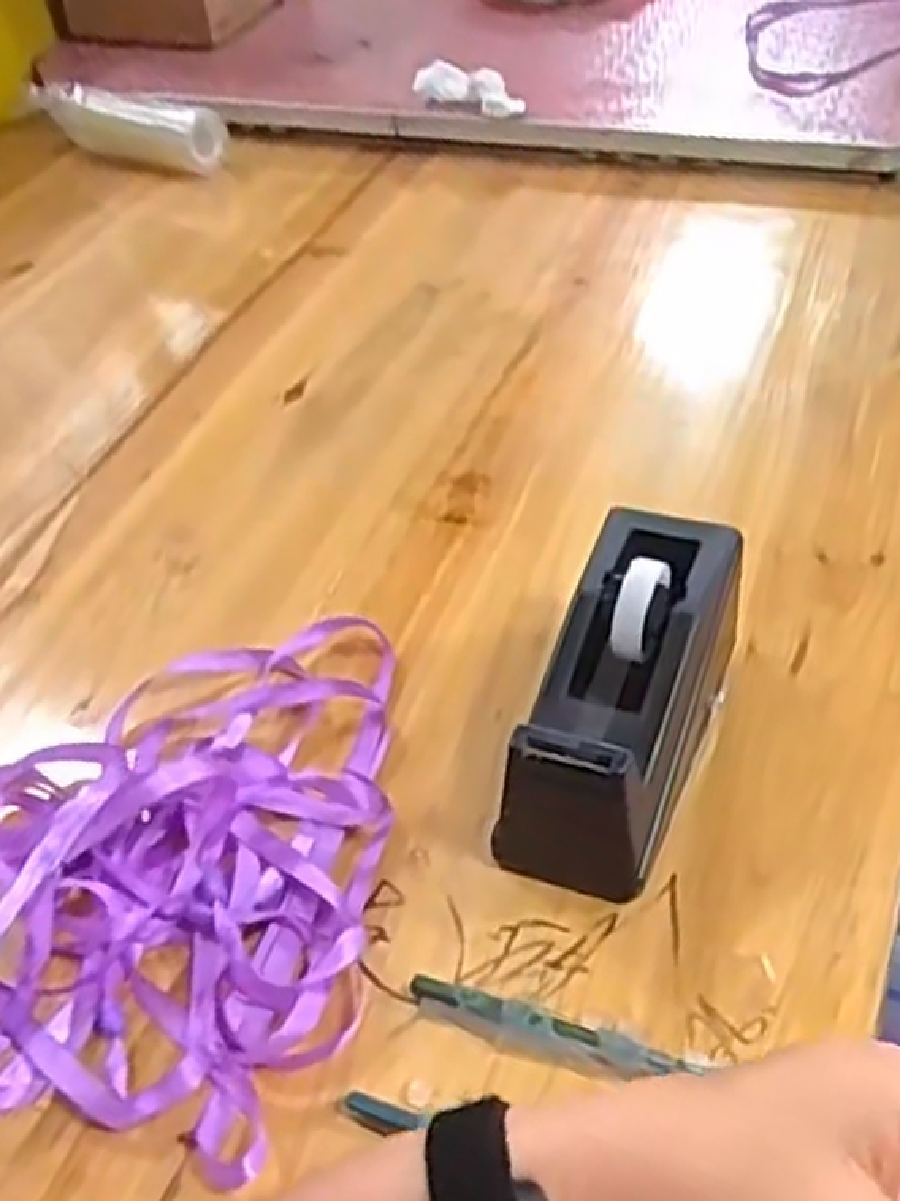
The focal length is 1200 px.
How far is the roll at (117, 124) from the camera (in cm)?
97.4
